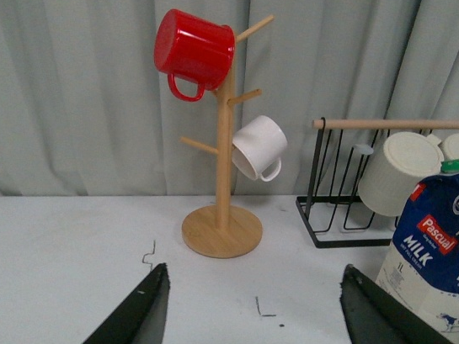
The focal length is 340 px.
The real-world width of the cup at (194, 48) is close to 83 millimetres.
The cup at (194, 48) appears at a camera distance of 339 millimetres.
